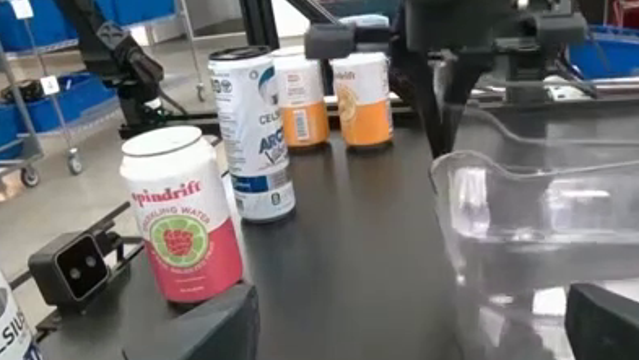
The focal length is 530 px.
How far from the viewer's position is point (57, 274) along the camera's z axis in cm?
41.7

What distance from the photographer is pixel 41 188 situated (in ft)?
10.525

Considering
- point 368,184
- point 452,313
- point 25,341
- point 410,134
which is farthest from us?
point 410,134

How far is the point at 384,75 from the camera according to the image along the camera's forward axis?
64.0 centimetres

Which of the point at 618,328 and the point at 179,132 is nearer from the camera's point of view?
the point at 618,328

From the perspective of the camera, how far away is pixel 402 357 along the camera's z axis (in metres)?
0.316

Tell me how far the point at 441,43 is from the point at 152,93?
666mm

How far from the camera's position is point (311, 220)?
51.0cm

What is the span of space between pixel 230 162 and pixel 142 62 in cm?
44.2

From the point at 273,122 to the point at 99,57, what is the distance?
0.456 metres

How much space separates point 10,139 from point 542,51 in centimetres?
355.8

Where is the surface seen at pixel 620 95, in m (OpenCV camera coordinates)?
(0.385, -0.109, 0.650)

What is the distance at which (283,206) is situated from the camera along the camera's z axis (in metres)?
0.510

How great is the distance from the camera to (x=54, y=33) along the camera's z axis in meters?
3.402

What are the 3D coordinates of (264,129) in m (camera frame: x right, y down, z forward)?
(-0.047, -0.044, 0.474)

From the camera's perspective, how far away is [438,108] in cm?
37.9

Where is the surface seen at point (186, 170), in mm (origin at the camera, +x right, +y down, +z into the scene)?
(-88, -6, 362)

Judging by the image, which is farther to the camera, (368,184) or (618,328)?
(368,184)

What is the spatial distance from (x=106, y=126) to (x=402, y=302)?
4.265 metres

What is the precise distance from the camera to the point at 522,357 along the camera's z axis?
0.976ft

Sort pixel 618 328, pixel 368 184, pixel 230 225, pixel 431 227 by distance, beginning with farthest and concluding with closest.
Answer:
pixel 368 184 > pixel 431 227 > pixel 230 225 > pixel 618 328

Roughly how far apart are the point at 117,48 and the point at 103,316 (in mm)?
523

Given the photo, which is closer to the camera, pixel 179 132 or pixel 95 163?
pixel 179 132
